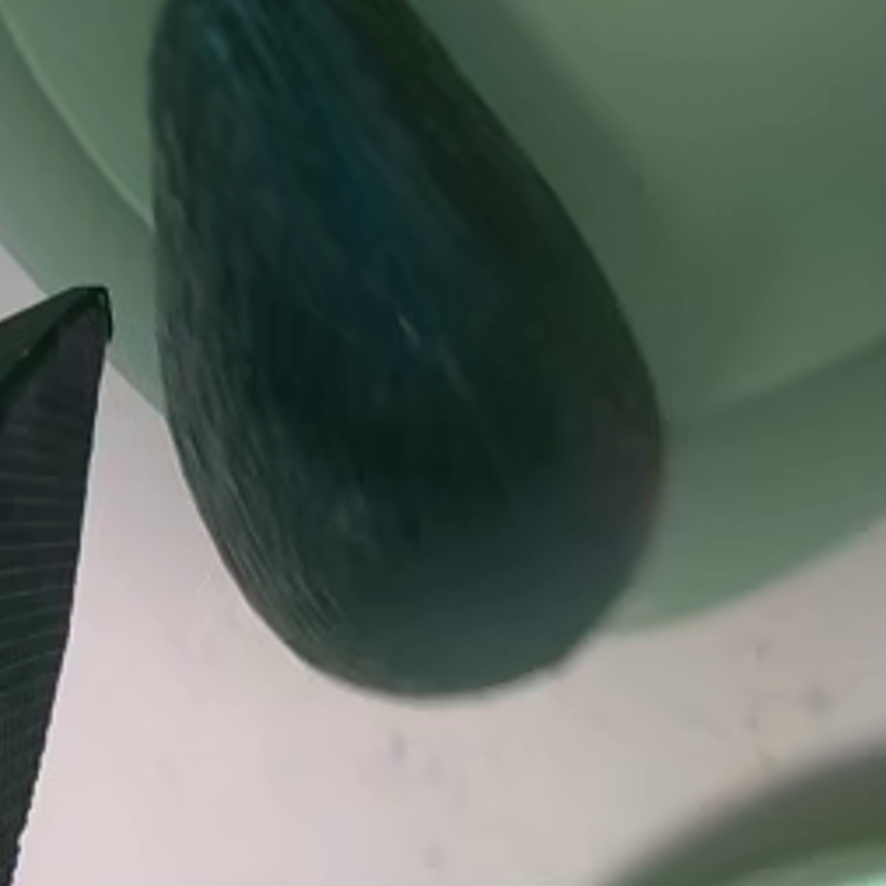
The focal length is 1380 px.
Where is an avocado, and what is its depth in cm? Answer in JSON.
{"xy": [390, 414], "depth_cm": 13.9}
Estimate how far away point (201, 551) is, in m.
0.201
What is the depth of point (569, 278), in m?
0.155
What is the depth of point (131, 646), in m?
0.203
